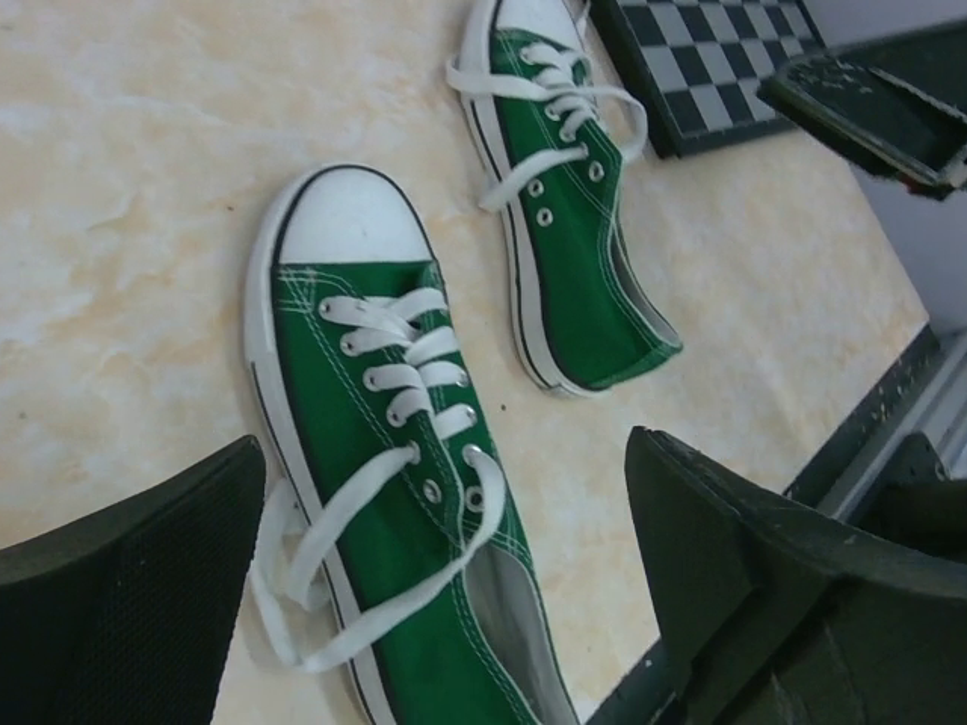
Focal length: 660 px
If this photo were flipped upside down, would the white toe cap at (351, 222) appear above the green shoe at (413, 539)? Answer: no
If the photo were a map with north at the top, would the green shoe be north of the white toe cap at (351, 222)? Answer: no
